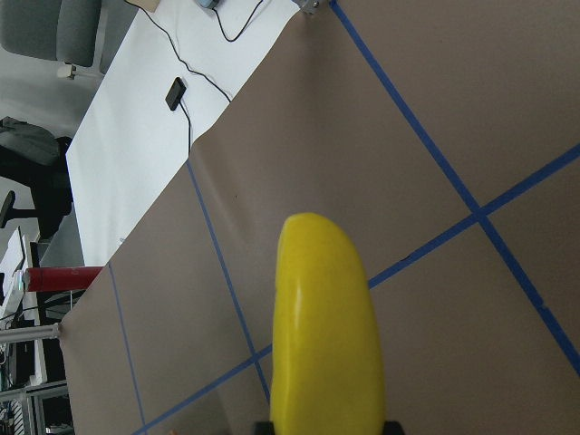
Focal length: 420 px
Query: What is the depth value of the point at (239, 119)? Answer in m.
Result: Roughly 0.709 m.
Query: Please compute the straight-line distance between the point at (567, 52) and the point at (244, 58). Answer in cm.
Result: Roughly 63.8 cm.
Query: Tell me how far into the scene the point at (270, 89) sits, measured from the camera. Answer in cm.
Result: Roughly 65.8 cm.
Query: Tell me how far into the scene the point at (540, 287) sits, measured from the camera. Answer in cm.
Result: Roughly 38.6 cm.
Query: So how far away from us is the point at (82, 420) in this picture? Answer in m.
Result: Roughly 1.106 m.
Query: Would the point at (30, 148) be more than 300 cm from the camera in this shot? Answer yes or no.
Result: No.
